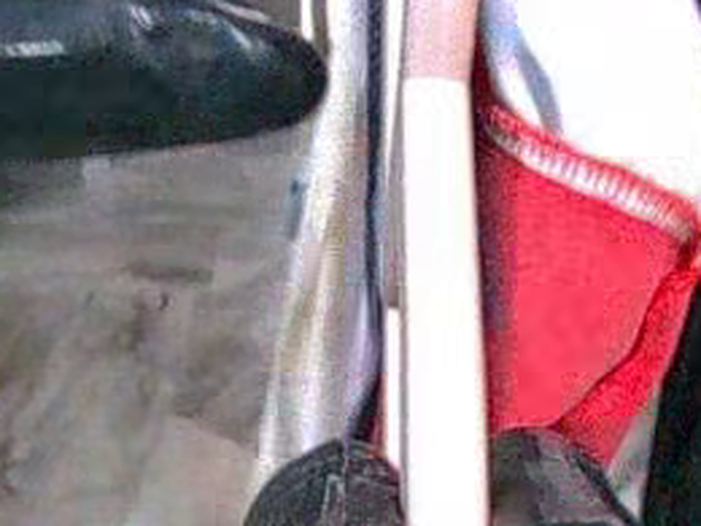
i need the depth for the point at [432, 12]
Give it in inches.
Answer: 4.0 in.
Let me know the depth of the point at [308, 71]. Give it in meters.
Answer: 0.190 m.
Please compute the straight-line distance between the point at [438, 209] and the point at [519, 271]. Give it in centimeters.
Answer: 1.7 cm.
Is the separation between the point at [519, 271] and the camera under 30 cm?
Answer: Yep.
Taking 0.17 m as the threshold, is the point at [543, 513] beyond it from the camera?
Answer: Nope.
